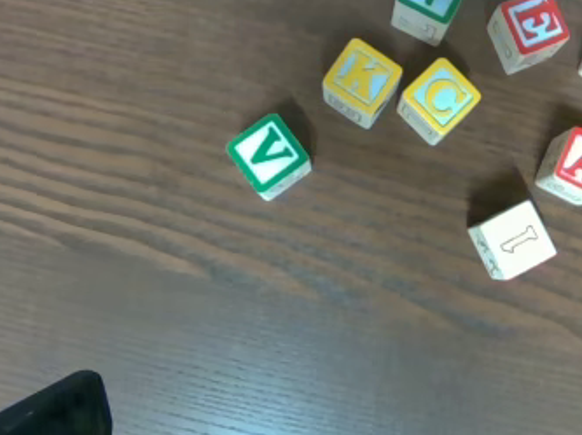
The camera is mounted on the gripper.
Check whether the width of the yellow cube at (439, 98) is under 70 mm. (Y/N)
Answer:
Y
